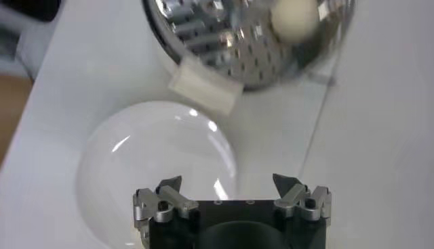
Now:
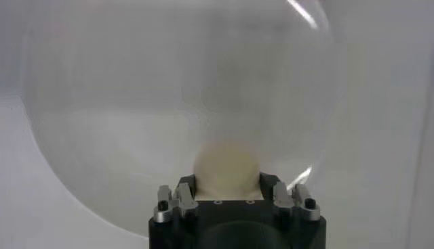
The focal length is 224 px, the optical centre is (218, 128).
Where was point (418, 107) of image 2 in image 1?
hidden
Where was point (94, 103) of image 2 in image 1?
[107, 170]
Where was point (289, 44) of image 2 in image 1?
[215, 165]
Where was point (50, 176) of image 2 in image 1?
[69, 201]
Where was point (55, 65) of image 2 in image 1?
[96, 150]
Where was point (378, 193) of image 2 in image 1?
out of view
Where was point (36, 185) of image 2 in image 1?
[60, 204]
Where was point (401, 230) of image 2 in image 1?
out of view
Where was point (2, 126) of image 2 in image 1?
[56, 169]
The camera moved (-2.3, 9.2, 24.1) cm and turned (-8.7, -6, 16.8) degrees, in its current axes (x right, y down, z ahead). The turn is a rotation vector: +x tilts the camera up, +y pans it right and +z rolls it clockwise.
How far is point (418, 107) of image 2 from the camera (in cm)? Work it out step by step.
Match in image 1: hidden, so can't triangulate
Depth ≈ 30.6 cm
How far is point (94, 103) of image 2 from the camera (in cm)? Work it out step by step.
Match in image 1: (107, 170)
Lens distortion: small
Without the rotation = (107, 170) rotated by (8.7, 6, -16.8) degrees = (148, 160)
Shift in y = 160 − 103 = 57 px
Pixels from centre = 160 − 128 = 32 px
Depth = (focal length × move down − pixels from centre × move ahead) ÷ shift = (224 × 9.2 − 32 × 24.1) ÷ 57 = (2060.8 − 771.2) ÷ 57 = 1289.6 ÷ 57 = 22.6 cm
